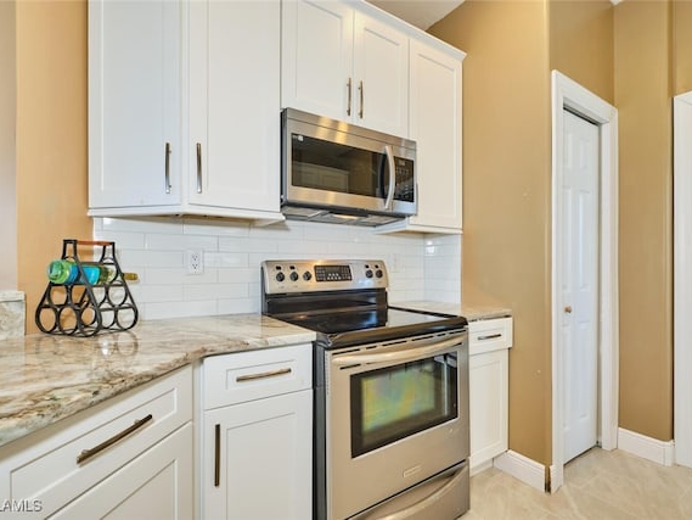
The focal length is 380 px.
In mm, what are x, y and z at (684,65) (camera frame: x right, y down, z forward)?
(1950, -1121, 2182)

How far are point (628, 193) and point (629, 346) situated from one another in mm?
947

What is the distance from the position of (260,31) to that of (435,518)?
221 cm

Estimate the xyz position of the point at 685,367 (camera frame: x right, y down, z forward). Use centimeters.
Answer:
(192, 60, 214)

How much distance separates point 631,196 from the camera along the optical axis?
7.63 feet

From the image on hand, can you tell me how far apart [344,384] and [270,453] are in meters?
0.35

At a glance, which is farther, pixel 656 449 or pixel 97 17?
pixel 656 449

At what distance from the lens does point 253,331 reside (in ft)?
4.67

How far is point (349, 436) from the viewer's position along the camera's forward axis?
55.5 inches

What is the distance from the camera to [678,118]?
2.17 m

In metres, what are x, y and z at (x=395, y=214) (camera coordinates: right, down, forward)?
(0.27, -0.24, 2.04)

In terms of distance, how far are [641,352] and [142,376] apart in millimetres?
2663

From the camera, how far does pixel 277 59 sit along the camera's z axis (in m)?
1.67

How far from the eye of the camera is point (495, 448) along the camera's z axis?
2012 mm

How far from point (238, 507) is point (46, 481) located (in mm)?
721

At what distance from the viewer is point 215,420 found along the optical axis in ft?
4.00

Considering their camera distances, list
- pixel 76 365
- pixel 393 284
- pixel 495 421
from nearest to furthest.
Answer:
pixel 76 365, pixel 495 421, pixel 393 284

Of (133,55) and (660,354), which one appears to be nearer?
(133,55)

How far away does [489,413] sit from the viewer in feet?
6.54

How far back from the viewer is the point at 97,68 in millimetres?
1510

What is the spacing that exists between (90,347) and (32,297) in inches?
16.5

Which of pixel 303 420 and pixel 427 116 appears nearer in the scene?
pixel 303 420

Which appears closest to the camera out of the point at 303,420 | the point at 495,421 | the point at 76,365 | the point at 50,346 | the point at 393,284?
the point at 76,365
